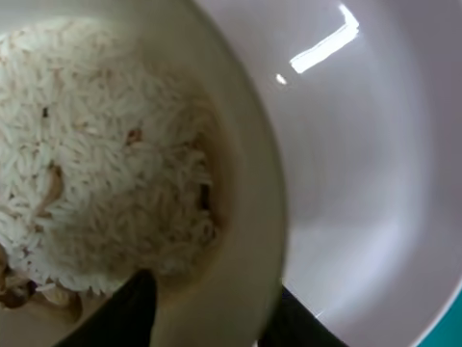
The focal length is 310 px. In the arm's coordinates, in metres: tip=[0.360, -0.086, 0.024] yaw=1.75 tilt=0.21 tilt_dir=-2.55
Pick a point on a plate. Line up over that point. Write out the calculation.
Plate: at (397, 193)
Where the gripper would land: (203, 285)
Error right in the image ≈ 0.064 m
Error up in the image ≈ 0.024 m
Image right, in the arm's axes = (cos(yaw), sin(yaw)) = (cos(1.75), sin(1.75)) = (-0.178, 0.984)
Image up, in the arm's axes = (-sin(yaw), cos(yaw)) = (-0.984, -0.178)
Move = error right × image right + error up × image up = 0.064 × (-0.178, 0.984) + 0.024 × (-0.984, -0.178) = (-0.035, 0.059) m
Target = tip + move = (0.360, -0.086) + (-0.035, 0.059) = (0.325, -0.027) m
Length of the move = √((-0.035)² + 0.059²) = 0.069 m
Lined up to begin with (within 0.02 m)? 0.069 ≥ 0.02, so no
